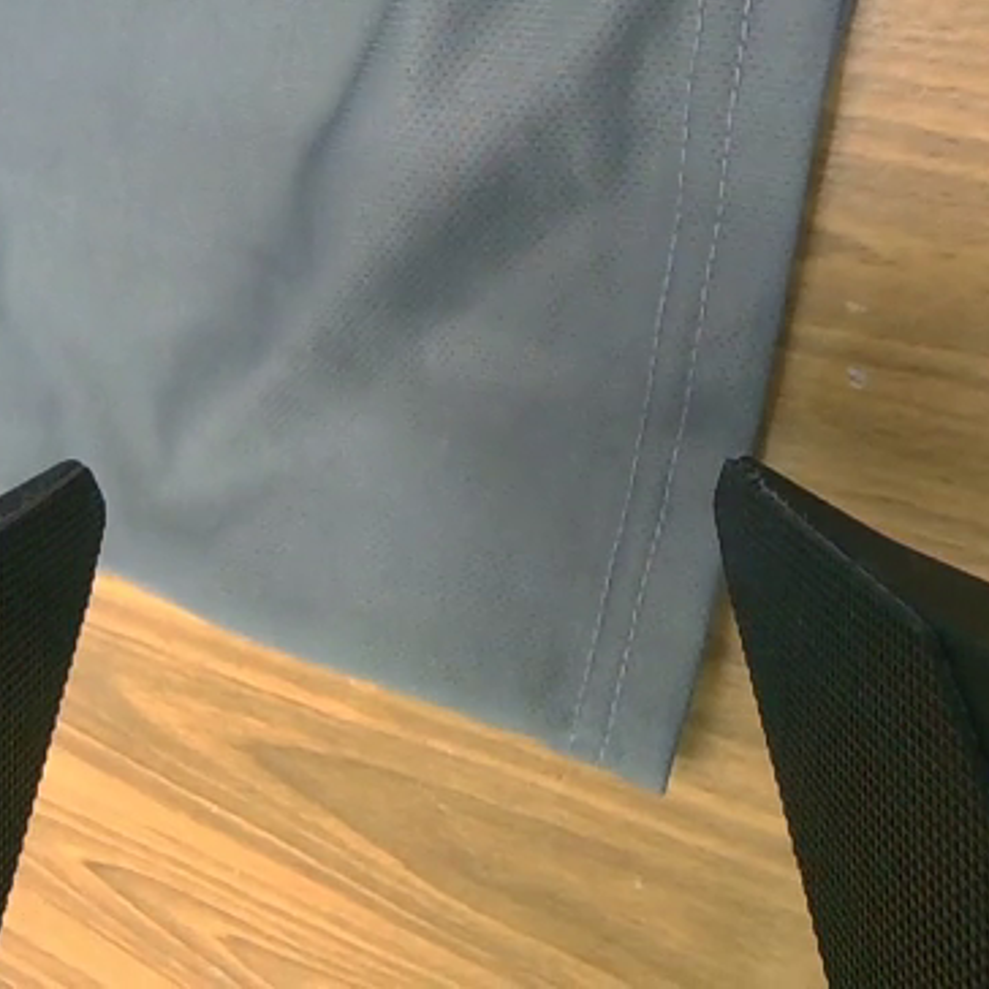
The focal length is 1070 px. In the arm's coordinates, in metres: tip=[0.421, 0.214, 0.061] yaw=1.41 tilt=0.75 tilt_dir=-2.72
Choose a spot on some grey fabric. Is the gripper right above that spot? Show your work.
Grey fabric: at (259, 99)
Spot straight below the gripper: (519, 397)
Offset right in the picture ≈ -0.050 m
Offset up in the picture ≈ 0.050 m
Picture right, in the arm's axes = (cos(yaw), sin(yaw)) = (cos(1.41), sin(1.41)) = (0.160, 0.987)
Picture up, in the arm's axes = (-sin(yaw), cos(yaw)) = (-0.987, 0.160)
Move = offset right × picture right + offset up × picture up = -0.050 × (0.160, 0.987) + 0.050 × (-0.987, 0.160) = (-0.057, -0.041) m
Target = tip + move = (0.421, 0.214) + (-0.057, -0.041) = (0.364, 0.173) m
Length of the move = √((-0.057)² + (-0.041)²) = 0.070 m
Lined up (within 0.02 m)? 0.070 ≥ 0.02, so no
